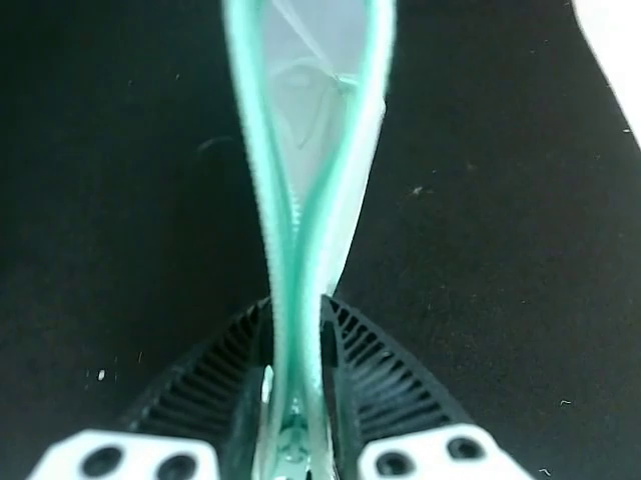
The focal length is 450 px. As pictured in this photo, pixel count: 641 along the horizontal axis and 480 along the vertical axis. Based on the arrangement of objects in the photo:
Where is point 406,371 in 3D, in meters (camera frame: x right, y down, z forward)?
(0.019, 0.029, 0.095)

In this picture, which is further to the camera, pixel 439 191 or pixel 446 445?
pixel 439 191

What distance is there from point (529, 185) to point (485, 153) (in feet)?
0.120

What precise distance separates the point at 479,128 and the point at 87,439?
27.7 centimetres

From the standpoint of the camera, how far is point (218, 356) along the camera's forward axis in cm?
10.2

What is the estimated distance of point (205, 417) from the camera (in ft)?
0.280

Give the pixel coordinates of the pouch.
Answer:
(301,120)

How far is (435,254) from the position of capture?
0.277m

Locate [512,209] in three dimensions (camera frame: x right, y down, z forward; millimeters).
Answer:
(125, -15, 291)

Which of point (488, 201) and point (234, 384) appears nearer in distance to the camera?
point (234, 384)

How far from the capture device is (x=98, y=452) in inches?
2.89

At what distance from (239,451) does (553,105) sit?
304mm

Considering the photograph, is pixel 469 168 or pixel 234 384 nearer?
pixel 234 384

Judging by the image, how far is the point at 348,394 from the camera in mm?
90

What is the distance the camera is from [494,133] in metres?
0.293

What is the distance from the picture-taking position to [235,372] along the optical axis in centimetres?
9.7

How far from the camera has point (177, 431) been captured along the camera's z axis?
3.21 inches

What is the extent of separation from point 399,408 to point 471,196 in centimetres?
22.4
